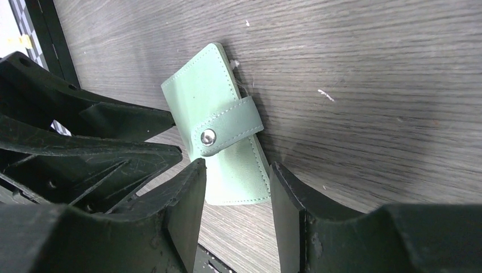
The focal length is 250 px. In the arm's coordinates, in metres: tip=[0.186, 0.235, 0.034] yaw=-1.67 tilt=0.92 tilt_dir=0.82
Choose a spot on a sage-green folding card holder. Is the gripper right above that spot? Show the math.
Sage-green folding card holder: at (216, 116)
Where the gripper would land: (248, 160)
Offset right in the image ≈ -0.012 m
Offset up in the image ≈ 0.029 m
Image right, in the arm's axes = (cos(yaw), sin(yaw)) = (cos(-1.67), sin(-1.67)) = (-0.099, -0.995)
Image up, in the arm's axes = (-sin(yaw), cos(yaw)) = (0.995, -0.099)
Move = offset right × image right + offset up × image up = -0.012 × (-0.099, -0.995) + 0.029 × (0.995, -0.099) = (0.030, 0.009) m
New position = tip + move = (0.186, 0.235) + (0.030, 0.009) = (0.216, 0.244) m
Length of the move = √(0.030² + 0.009²) = 0.031 m
Lined up (within 0.02 m)? 0.031 ≥ 0.02, so no
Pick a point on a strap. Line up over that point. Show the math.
Strap: at (235, 123)
Where the gripper would land: (248, 160)
Offset right in the image ≈ -0.002 m
Offset up in the image ≈ 0.026 m
Image right, in the arm's axes = (cos(yaw), sin(yaw)) = (cos(-1.67), sin(-1.67)) = (-0.099, -0.995)
Image up, in the arm's axes = (-sin(yaw), cos(yaw)) = (0.995, -0.099)
Move = offset right × image right + offset up × image up = -0.002 × (-0.099, -0.995) + 0.026 × (0.995, -0.099) = (0.026, -0.001) m
New position = tip + move = (0.186, 0.235) + (0.026, -0.001) = (0.212, 0.234) m
Length of the move = √(0.026² + (-0.001)²) = 0.026 m
Already lined up (within 0.02 m)? 0.026 ≥ 0.02, so no
